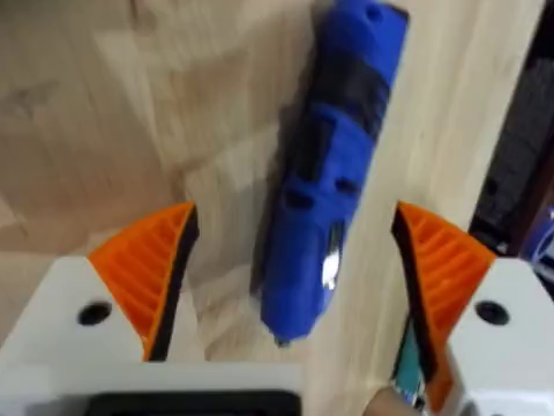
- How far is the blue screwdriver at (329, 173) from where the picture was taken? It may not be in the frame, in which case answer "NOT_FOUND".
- 187 millimetres
